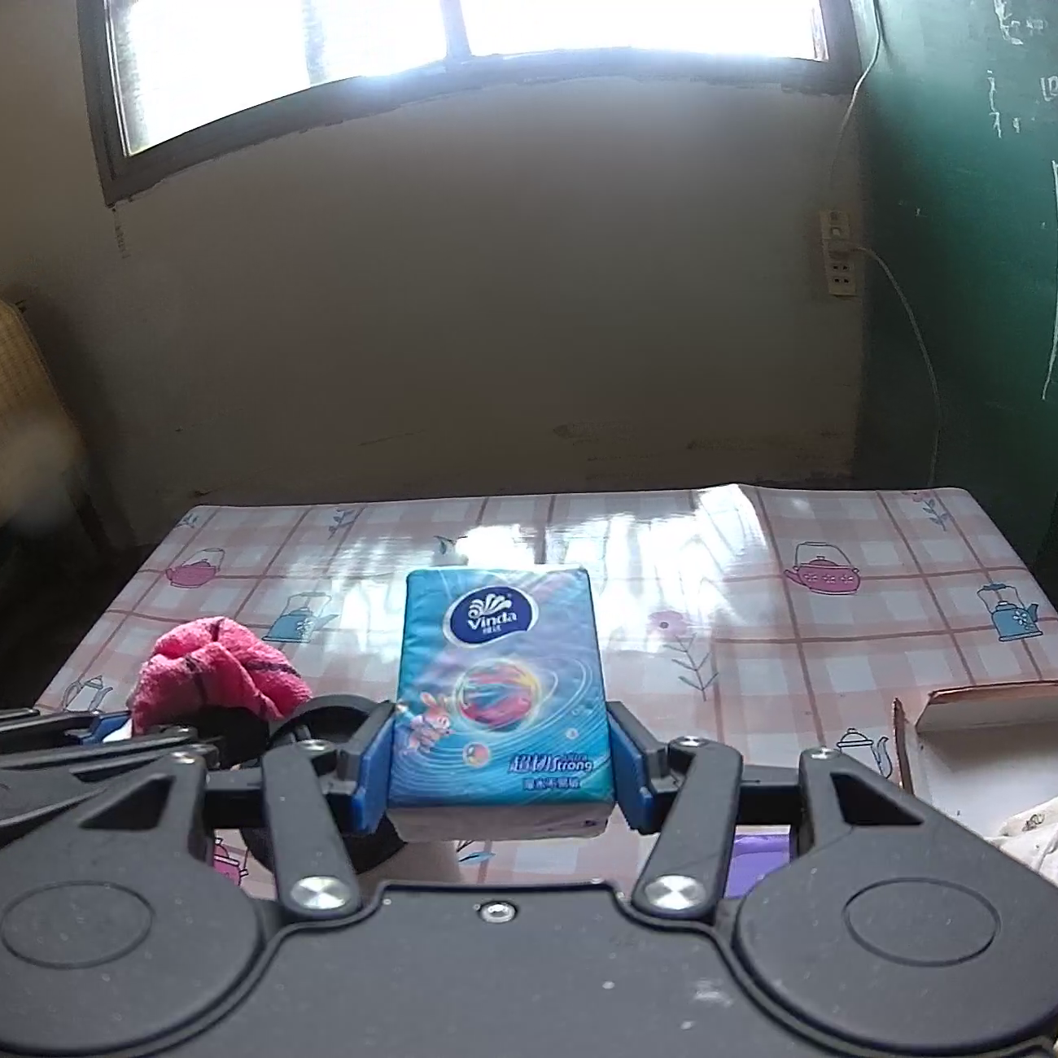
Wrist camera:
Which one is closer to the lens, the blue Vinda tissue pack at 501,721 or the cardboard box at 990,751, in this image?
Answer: the blue Vinda tissue pack
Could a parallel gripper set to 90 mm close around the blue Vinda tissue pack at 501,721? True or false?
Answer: true
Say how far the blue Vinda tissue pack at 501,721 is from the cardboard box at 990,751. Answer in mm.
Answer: approximately 329 mm
